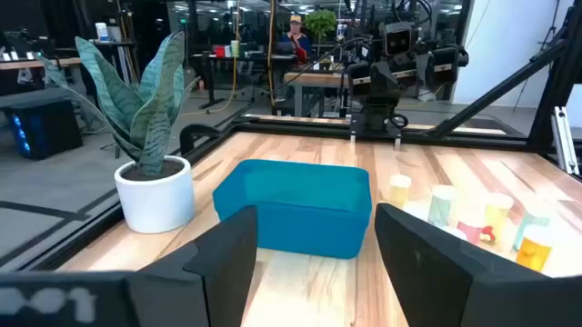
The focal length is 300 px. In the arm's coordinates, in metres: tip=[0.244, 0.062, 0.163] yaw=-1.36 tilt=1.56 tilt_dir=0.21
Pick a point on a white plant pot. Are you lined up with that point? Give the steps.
White plant pot: pixel (156, 200)
Where the gripper would land if it went straight down: below the image
Offset right in the image ≈ -0.184 m
Offset up in the image ≈ 0.236 m
Image right, in the arm's axes = (cos(yaw), sin(yaw)) = (cos(-1.36), sin(-1.36)) = (0.209, -0.978)
Image up, in the arm's axes = (-sin(yaw), cos(yaw)) = (0.978, 0.209)
Move = offset right × image right + offset up × image up = -0.184 × (0.209, -0.978) + 0.236 × (0.978, 0.209) = (0.192, 0.229) m
New position = tip + move = (0.244, 0.062) + (0.192, 0.229) = (0.436, 0.291) m
Distance to move = √(0.192² + 0.229²) = 0.299 m
Lined up (within 0.02 m)? 0.299 ≥ 0.02, so no
